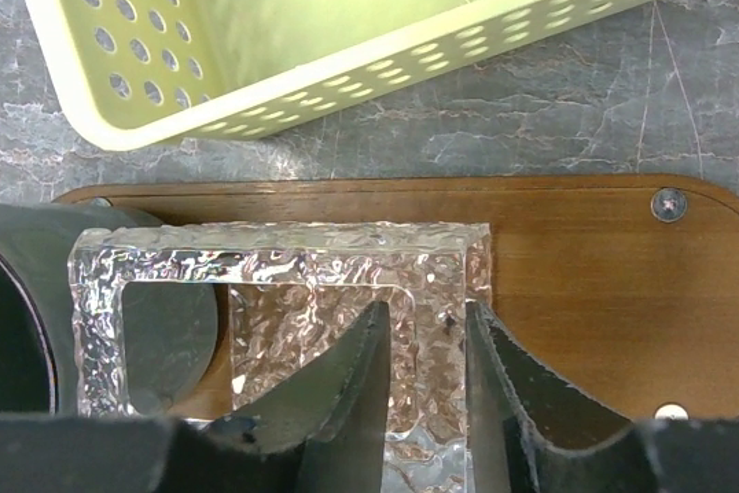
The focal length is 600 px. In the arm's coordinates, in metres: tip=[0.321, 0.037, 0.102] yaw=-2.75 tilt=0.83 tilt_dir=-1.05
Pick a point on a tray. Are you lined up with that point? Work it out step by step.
Tray: pixel (655, 305)
Going straight down, the gripper lands at: (426, 311)
Error right in the picture ≈ 0.070 m
Error up in the picture ≈ -0.008 m
Picture right, in the arm's axes = (cos(yaw), sin(yaw)) = (cos(-2.75), sin(-2.75)) = (-0.924, -0.382)
Picture up, in the arm's axes = (-sin(yaw), cos(yaw)) = (0.382, -0.924)
Move = error right × picture right + error up × picture up = 0.070 × (-0.924, -0.382) + (-0.008) × (0.382, -0.924) = (-0.068, -0.019) m
Target = tip + move = (0.321, 0.037) + (-0.068, -0.019) = (0.253, 0.018) m
Distance to move = √((-0.068)² + (-0.019)²) = 0.071 m
Lined up (within 0.02 m)? 0.071 ≥ 0.02, so no
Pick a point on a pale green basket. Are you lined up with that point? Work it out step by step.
Pale green basket: pixel (182, 61)
Going straight down, the gripper lands at: (426, 311)
Error right in the picture ≈ -0.102 m
Error up in the picture ≈ 0.080 m
Picture right, in the arm's axes = (cos(yaw), sin(yaw)) = (cos(-2.75), sin(-2.75)) = (-0.924, -0.382)
Picture up, in the arm's axes = (-sin(yaw), cos(yaw)) = (0.382, -0.924)
Move = error right × picture right + error up × picture up = -0.102 × (-0.924, -0.382) + 0.080 × (0.382, -0.924) = (0.125, -0.035) m
Target = tip + move = (0.321, 0.037) + (0.125, -0.035) = (0.446, 0.002) m
Distance to move = √(0.125² + (-0.035)²) = 0.130 m
Lined up (within 0.02 m)? 0.130 ≥ 0.02, so no
